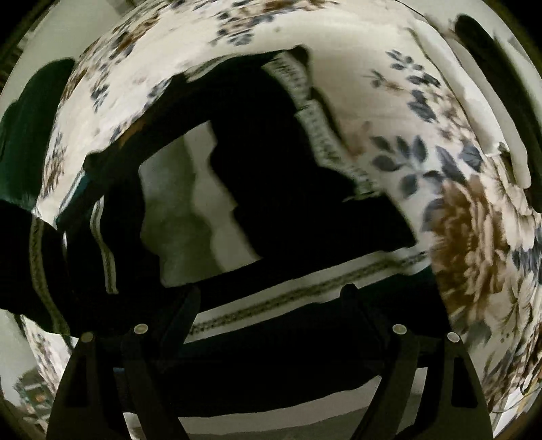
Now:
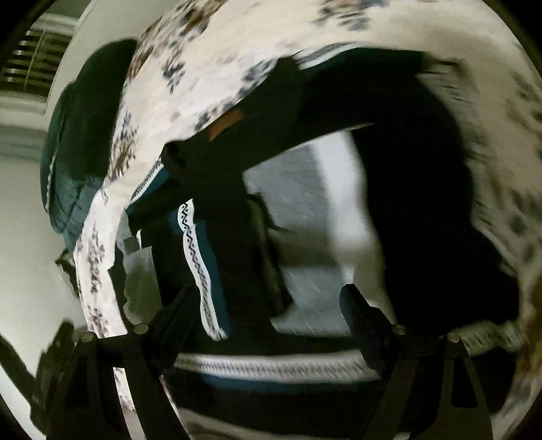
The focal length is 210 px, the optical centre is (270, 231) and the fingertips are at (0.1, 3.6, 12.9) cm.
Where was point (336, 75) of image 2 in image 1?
[213, 83]
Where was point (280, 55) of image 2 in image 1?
[176, 73]
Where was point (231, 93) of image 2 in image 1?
[139, 108]
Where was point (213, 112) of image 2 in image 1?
[124, 125]
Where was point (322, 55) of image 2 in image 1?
[205, 69]
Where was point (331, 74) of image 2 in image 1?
[209, 83]
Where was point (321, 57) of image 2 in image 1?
[204, 70]
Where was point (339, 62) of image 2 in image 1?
[215, 72]
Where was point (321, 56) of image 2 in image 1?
[204, 69]
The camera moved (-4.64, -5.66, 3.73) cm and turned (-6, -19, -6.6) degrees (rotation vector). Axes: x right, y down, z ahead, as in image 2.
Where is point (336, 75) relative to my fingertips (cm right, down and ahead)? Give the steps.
Same point in image 1: (213, 83)
Lens distortion: too large to triangulate
Depth ~ 15.0 cm
Right of the camera ~ 6.3 cm
Down from the camera ~ -14.7 cm
From the fingertips = (right, down, depth) - fingertips = (6.3, -14.7, 15.0) - (0.1, 3.6, 12.9) = (6.2, -18.3, 2.1) cm
Between the fingers? no
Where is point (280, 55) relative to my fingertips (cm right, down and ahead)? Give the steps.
Same point in image 1: (176, 73)
Lens distortion: too large to triangulate
Depth ~ 19.4 cm
Right of the camera ~ 1.3 cm
Down from the camera ~ -22.1 cm
From the fingertips = (right, down, depth) - fingertips = (1.3, -22.1, 19.4) - (0.1, 3.6, 12.9) = (1.2, -25.7, 6.5) cm
Between the fingers? no
